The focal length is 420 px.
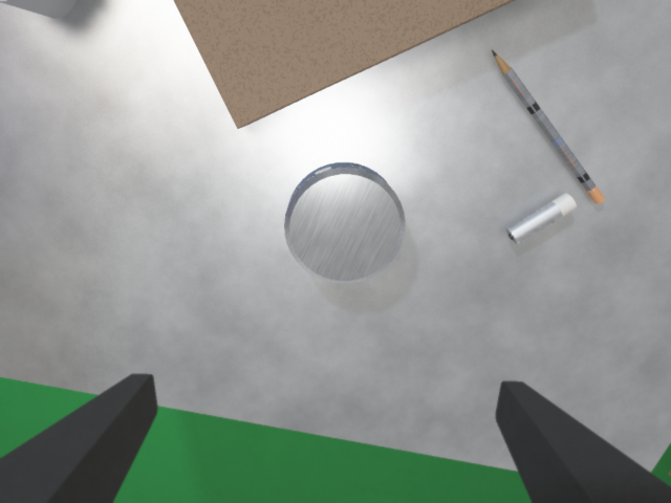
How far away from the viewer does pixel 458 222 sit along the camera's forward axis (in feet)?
1.073

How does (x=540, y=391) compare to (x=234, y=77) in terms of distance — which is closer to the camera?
(x=234, y=77)

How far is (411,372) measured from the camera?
1.226 ft

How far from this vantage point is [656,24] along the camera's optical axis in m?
0.283

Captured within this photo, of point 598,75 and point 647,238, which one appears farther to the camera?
point 647,238

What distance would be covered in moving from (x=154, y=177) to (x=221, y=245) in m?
0.069

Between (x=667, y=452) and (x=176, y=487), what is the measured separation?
6.087 ft

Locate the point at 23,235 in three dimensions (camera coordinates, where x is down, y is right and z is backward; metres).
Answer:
(-0.012, -0.238, -0.320)

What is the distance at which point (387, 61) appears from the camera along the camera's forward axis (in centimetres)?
28.6

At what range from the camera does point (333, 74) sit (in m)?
0.263

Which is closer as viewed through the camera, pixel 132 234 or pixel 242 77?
pixel 242 77

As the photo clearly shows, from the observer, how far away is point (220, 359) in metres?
0.363

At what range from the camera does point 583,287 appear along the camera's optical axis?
35.0 cm

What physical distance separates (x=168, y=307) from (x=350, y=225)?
17.1 cm

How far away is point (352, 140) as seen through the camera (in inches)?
11.94

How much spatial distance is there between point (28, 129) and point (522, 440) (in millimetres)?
351

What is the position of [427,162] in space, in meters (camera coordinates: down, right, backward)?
(-0.066, 0.068, -0.310)
